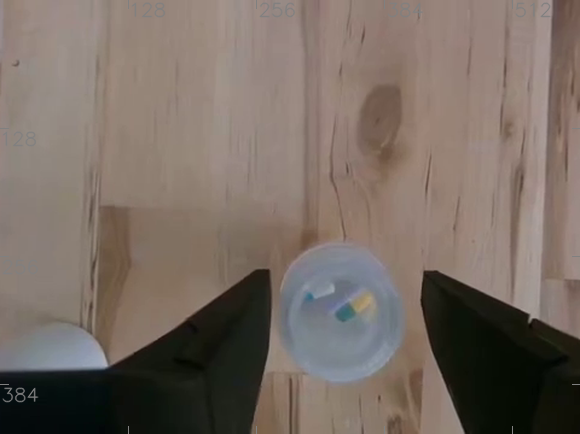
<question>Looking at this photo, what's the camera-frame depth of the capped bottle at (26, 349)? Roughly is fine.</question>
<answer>136 millimetres</answer>
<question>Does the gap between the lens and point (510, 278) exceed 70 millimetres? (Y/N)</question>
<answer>Y</answer>
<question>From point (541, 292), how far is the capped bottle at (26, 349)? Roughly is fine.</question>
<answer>186 millimetres</answer>
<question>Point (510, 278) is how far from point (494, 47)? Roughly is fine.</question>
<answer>91 millimetres</answer>
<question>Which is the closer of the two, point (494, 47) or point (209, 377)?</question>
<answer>point (209, 377)</answer>
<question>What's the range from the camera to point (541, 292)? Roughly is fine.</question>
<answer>144 millimetres</answer>
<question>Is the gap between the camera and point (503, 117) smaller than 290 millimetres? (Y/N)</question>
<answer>Y</answer>
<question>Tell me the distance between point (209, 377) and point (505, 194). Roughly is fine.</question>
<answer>133 millimetres</answer>
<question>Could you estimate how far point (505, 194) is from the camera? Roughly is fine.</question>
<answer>146 millimetres</answer>
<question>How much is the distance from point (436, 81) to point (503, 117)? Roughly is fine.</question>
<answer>30 millimetres</answer>
